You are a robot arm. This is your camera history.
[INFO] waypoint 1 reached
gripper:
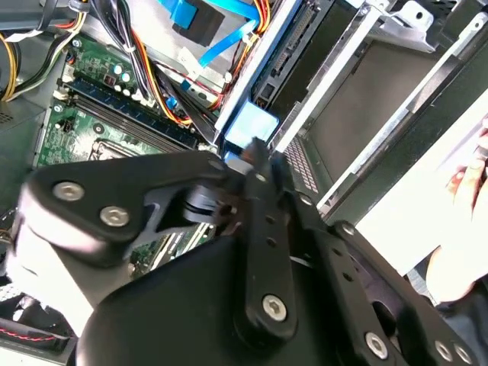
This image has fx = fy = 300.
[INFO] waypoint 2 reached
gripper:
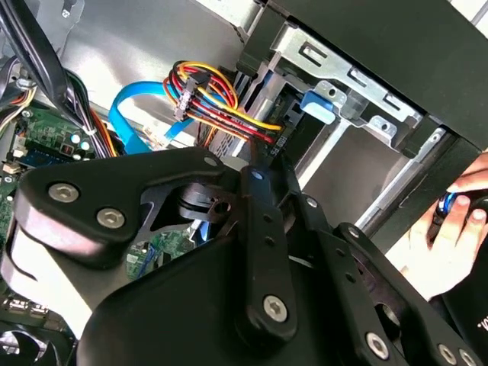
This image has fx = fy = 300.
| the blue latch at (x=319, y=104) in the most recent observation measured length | 1.8cm |
